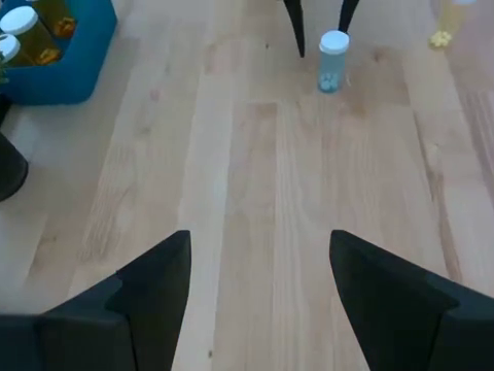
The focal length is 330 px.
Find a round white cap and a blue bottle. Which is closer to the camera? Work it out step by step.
Round white cap: pixel (10, 47), depth ≈ 37.4 cm
Blue bottle: pixel (336, 40), depth ≈ 31.8 cm
Depths: 31.8 < 37.4
Closer to the camera: blue bottle
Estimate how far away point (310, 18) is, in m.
0.429
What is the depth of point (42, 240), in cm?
33.4
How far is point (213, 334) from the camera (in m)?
0.271
